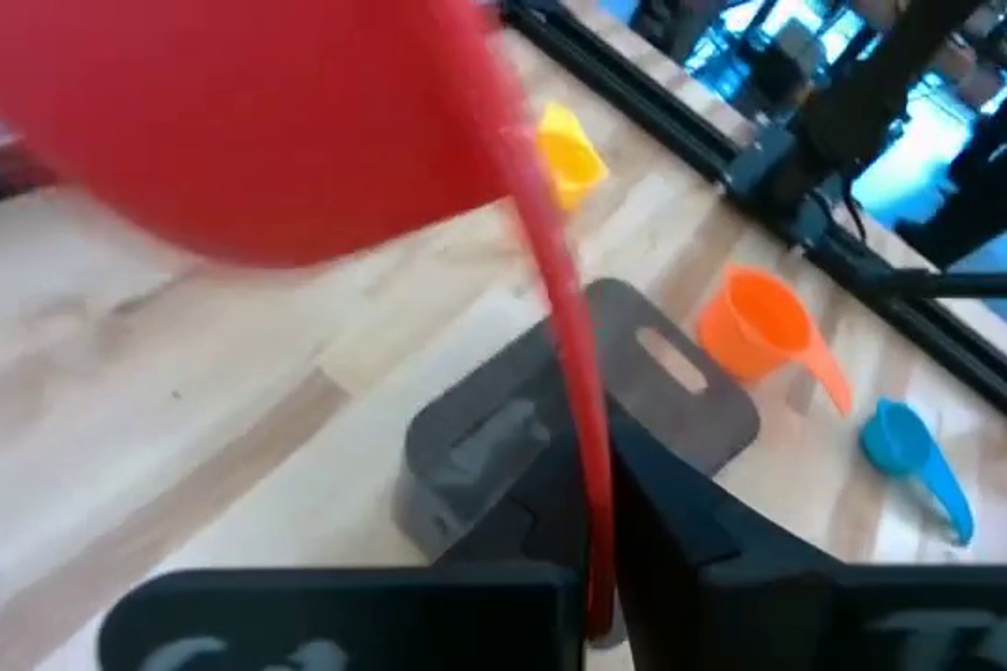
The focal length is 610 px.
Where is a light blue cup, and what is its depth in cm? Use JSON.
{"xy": [899, 444], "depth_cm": 51.4}
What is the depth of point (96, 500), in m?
0.284
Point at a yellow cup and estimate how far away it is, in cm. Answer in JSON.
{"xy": [567, 151], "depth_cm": 53.9}
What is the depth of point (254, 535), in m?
0.303
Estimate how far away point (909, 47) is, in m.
0.481
